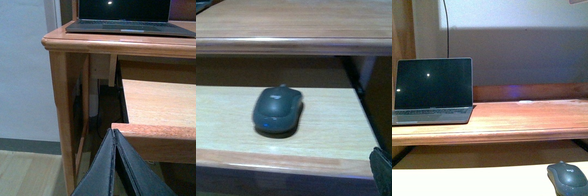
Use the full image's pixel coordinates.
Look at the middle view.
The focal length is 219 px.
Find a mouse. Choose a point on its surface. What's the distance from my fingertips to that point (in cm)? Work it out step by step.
Where the fingertips would meet: at (279, 156), depth ≈ 10.0 cm
Mouse: at (277, 109), depth ≈ 25.8 cm
Forward = object depth - fingertip depth = 25.8 - 10.0 = 15.8 cm
Right of the fingertips ≈ 1.1 cm
Down from the fingertips ≈ -2.0 cm
Straight-line distance = √(forward² + right² + down²) = √(15.8² + 1.1² + (-2.0)²) = 16.0 cm
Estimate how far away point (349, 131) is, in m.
0.268
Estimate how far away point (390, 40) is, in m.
0.306
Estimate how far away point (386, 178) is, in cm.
8.9
